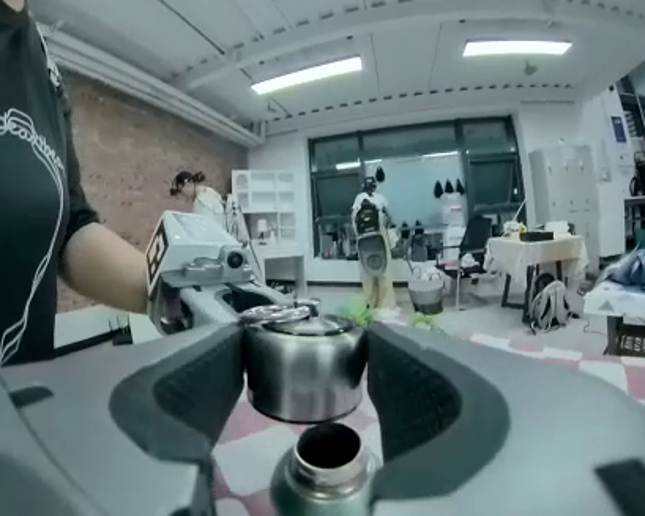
How far from the camera would you say the spot at pixel (399, 190) is, in metres? Answer: 3.59
depth from camera for the spot at pixel (126, 40)
Use metres. Answer: 1.19
Determine whether the spot at pixel (267, 74) is positioned at a distance of less than 3.7 metres from the camera. Return a boolean. Answer: true
In this picture, how far from the camera is the spot at pixel (335, 412), in metres? Answer: 0.09
